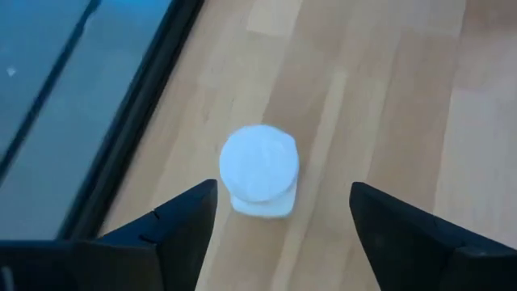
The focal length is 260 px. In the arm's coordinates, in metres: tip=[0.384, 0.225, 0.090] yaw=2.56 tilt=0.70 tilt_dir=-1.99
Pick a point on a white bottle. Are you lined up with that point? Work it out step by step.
White bottle: at (259, 164)
Spot straight below the gripper: (287, 200)
Gap right in the picture ≈ -0.012 m
Gap up in the picture ≈ 0.017 m
Picture right, in the arm's axes = (cos(yaw), sin(yaw)) = (cos(2.56), sin(2.56)) = (-0.836, 0.549)
Picture up, in the arm's axes = (-sin(yaw), cos(yaw)) = (-0.549, -0.836)
Move = gap right * picture right + gap up * picture up = -0.012 * (-0.836, 0.549) + 0.017 * (-0.549, -0.836) = (0.001, -0.021) m
New position = tip + move = (0.384, 0.225) + (0.001, -0.021) = (0.385, 0.204) m
Distance to move = sqrt(0.001^2 + (-0.021)^2) = 0.021 m
Lined up (within 0.02 m)? 0.021 >= 0.02, so no
